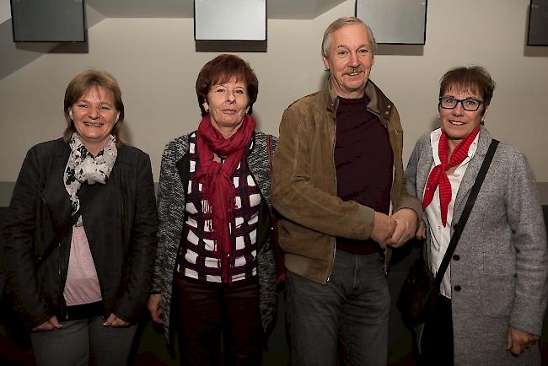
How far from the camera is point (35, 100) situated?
3.71 metres

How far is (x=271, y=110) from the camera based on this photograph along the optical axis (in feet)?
12.4

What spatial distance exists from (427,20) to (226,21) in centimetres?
168

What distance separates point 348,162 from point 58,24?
225cm

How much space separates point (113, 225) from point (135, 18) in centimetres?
240

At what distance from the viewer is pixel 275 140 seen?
1.94m

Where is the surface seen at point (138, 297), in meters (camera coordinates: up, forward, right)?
(-0.43, 1.78, -0.51)

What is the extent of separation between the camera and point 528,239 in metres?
1.66

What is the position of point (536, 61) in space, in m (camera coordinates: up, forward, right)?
(0.99, 3.83, 2.13)

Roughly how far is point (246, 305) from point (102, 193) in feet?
2.29

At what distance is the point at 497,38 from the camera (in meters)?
3.75

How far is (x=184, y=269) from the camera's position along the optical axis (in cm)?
185

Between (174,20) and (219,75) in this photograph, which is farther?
(174,20)

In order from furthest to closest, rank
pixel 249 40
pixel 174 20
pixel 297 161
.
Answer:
pixel 174 20 > pixel 249 40 > pixel 297 161

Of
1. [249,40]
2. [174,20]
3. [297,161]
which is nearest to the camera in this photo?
[297,161]

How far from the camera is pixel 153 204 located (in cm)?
183

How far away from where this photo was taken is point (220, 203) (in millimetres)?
1745

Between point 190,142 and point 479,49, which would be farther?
point 479,49

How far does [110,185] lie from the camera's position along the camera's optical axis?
1742mm

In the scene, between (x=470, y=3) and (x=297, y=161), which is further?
(x=470, y=3)

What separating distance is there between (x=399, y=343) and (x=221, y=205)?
1.23m

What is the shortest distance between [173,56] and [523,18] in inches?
110

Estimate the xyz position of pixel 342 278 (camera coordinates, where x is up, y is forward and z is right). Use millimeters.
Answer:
(-349, 1716, 250)
